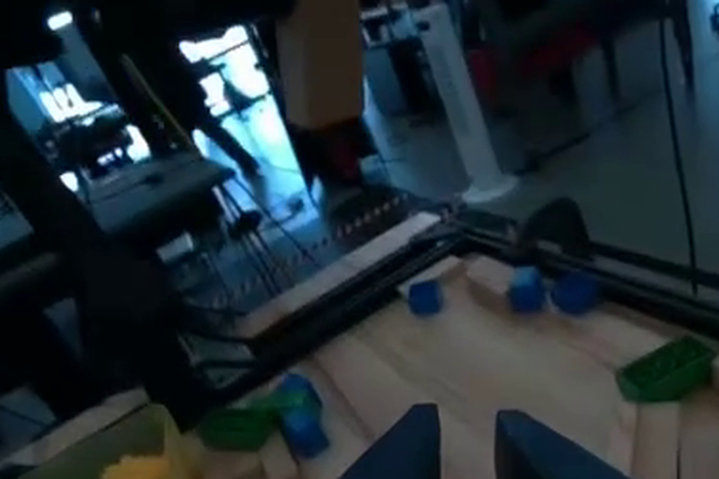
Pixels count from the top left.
The distance between the camera and the green brick near (x=672, y=371) comes out to 16.9 inches.
To grasp the green brick near (x=672, y=371), the gripper must open about 1.5 inches.
Measured along its longest side, the green brick near (x=672, y=371) is about 2.6 inches.
